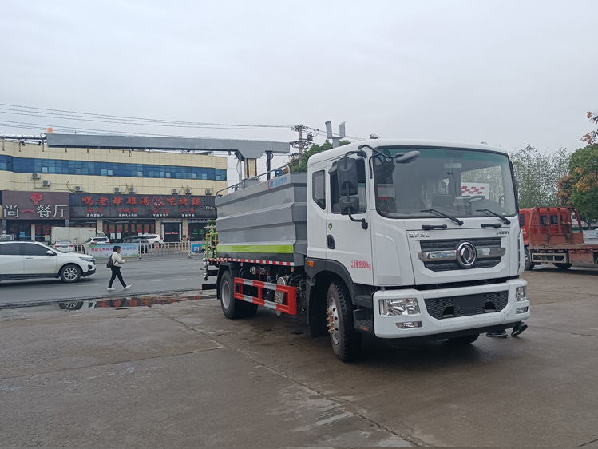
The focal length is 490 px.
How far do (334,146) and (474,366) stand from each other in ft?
11.8

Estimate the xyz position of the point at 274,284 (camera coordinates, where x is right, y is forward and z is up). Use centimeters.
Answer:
(-40, 798, -99)

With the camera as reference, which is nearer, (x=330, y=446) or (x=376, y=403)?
(x=330, y=446)

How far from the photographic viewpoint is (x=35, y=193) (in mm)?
45656

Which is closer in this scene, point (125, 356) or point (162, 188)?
point (125, 356)

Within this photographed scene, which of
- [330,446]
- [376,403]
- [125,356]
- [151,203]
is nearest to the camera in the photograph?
[330,446]

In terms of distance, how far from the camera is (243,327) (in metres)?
9.21

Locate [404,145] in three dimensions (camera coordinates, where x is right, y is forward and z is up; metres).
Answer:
(1.27, 5.86, 0.95)

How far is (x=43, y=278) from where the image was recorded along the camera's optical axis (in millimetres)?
18625

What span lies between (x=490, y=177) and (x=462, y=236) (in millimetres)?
1168

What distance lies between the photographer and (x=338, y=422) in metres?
4.41

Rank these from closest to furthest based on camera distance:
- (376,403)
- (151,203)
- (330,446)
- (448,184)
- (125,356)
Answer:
(330,446), (376,403), (448,184), (125,356), (151,203)

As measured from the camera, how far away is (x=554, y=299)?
11508mm

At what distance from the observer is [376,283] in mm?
5520

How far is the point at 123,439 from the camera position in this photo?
4.20 meters

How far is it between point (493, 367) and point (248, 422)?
319 centimetres

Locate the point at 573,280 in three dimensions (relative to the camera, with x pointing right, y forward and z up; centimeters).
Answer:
(878, 1560, -180)

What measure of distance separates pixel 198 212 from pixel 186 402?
158 feet

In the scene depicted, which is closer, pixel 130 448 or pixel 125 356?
pixel 130 448

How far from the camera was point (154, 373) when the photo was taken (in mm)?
6281

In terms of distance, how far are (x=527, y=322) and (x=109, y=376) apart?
7.02 metres

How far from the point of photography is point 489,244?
589 cm

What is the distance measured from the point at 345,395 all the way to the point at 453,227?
2276mm
